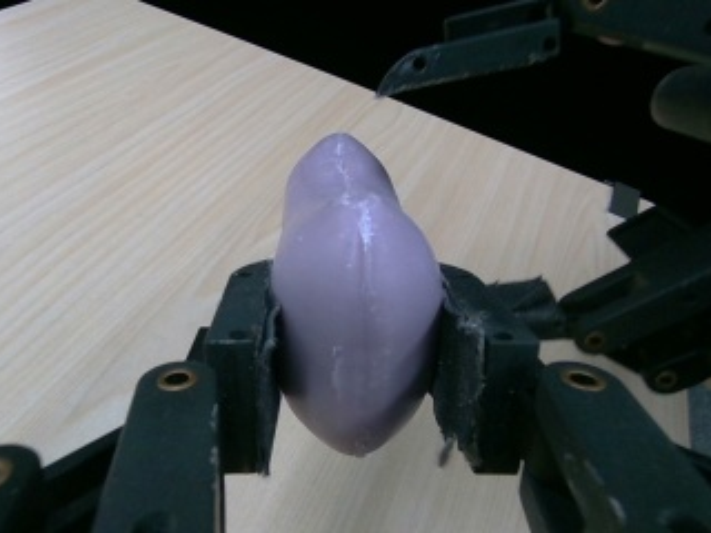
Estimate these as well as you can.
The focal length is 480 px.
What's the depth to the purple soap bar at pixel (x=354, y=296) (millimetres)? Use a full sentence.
The purple soap bar at pixel (x=354, y=296) sits 80 millimetres from the camera.
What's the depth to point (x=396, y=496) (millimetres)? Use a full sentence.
Point (x=396, y=496) sits 213 millimetres from the camera.
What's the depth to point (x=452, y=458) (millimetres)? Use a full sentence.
Point (x=452, y=458) sits 232 millimetres from the camera.
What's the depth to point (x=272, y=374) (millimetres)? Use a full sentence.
Point (x=272, y=374) sits 83 millimetres from the camera.
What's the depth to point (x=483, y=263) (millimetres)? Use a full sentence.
Point (x=483, y=263) sits 333 millimetres from the camera.
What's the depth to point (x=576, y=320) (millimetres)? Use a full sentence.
Point (x=576, y=320) sits 146 millimetres from the camera.
